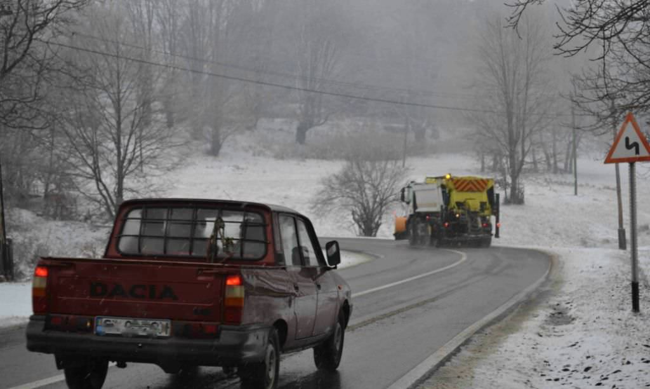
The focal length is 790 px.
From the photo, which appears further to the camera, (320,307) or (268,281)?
(320,307)

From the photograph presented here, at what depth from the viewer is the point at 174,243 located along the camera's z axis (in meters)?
7.32

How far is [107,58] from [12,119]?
19557mm

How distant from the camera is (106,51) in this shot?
37688 millimetres

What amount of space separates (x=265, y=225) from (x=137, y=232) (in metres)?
1.27

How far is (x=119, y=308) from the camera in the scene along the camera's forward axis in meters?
6.16

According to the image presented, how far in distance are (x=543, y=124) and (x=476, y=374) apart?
6332 cm

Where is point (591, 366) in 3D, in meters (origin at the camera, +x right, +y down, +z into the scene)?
(2.94, 1.89, 8.69)

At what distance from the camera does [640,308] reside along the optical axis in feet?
40.3

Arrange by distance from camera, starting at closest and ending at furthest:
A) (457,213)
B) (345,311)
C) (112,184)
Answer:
(345,311)
(457,213)
(112,184)

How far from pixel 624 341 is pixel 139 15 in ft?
232

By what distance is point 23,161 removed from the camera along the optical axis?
3478cm

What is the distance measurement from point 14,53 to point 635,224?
15.7 metres

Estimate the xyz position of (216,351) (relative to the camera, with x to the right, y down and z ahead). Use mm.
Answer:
(-822, 1181, 5949)

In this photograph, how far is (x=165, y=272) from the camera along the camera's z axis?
610 cm

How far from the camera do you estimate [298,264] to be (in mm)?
7816

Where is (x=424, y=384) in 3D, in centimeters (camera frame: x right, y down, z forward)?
(98, 188, 782)

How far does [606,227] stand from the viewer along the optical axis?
178 ft

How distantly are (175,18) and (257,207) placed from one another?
74460 millimetres

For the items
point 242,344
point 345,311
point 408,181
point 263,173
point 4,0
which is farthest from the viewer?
point 263,173

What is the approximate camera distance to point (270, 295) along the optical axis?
6.56m

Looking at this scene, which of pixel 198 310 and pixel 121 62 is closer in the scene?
pixel 198 310

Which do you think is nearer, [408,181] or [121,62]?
[121,62]
